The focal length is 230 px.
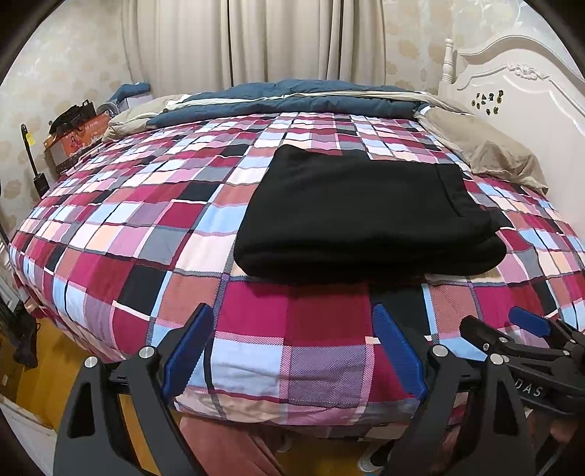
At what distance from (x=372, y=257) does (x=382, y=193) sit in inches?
3.54

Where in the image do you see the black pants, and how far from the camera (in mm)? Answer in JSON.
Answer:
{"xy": [362, 215], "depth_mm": 202}

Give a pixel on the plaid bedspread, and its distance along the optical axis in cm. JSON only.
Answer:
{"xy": [146, 234], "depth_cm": 25.9}

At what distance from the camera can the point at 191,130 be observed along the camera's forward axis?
67.0 cm

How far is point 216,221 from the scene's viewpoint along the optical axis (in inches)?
10.89

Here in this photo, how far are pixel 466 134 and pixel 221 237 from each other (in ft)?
2.331

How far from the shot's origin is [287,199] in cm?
23.2

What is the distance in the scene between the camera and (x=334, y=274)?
0.671ft

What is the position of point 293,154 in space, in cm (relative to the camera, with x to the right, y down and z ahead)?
(0.0, -13.5, 31.3)

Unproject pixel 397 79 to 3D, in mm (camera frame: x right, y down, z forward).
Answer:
(768, -1219, 1178)

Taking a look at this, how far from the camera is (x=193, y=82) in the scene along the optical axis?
126.3cm

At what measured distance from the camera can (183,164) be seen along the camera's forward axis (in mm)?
424

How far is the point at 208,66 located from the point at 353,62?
1049 mm

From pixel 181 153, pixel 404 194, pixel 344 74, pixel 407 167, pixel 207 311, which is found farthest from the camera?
pixel 344 74

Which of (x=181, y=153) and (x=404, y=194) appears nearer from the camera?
(x=404, y=194)

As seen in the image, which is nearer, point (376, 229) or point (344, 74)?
point (376, 229)

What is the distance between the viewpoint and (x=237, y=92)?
2.830ft

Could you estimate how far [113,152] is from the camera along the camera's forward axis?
64.4 cm

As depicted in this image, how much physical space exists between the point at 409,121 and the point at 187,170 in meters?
0.887
